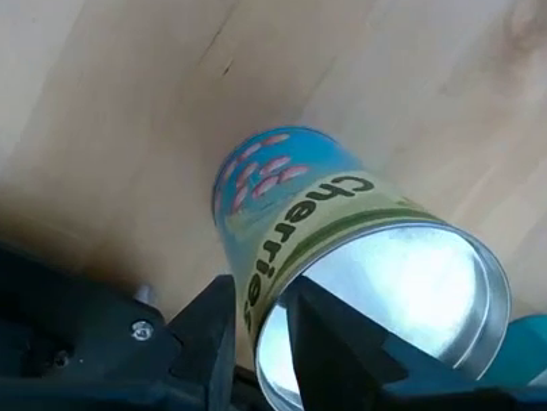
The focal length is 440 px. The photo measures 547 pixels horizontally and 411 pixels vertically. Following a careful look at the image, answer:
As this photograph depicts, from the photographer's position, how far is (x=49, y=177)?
0.172m

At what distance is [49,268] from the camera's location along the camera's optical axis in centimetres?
16.2

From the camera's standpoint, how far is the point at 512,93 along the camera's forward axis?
0.207 meters

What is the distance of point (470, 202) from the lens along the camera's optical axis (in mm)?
225

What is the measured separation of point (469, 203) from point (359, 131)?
0.233 feet

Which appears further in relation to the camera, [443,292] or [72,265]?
[72,265]

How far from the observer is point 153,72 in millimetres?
167

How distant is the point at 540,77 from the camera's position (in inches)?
8.16

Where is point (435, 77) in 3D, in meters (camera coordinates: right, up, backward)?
(0.068, 0.054, -0.196)

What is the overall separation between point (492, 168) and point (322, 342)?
0.573 ft

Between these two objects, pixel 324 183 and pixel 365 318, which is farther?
pixel 324 183

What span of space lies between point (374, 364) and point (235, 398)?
0.554ft

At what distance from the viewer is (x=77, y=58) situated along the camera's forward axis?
0.520 feet

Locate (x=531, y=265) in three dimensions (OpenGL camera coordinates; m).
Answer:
(0.137, -0.032, -0.251)

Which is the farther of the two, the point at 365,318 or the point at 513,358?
the point at 513,358

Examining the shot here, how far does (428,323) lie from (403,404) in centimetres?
8.2

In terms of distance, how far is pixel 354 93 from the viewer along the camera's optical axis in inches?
7.48

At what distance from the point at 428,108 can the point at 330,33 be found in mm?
57

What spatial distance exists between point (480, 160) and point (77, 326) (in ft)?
0.642

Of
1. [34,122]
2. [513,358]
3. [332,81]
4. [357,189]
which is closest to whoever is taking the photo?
[357,189]

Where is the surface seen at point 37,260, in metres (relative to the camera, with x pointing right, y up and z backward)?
(-0.093, -0.021, -0.160)

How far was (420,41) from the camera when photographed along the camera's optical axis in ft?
0.617

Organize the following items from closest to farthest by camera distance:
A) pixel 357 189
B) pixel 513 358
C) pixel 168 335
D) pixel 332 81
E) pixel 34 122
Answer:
1. pixel 168 335
2. pixel 357 189
3. pixel 34 122
4. pixel 332 81
5. pixel 513 358
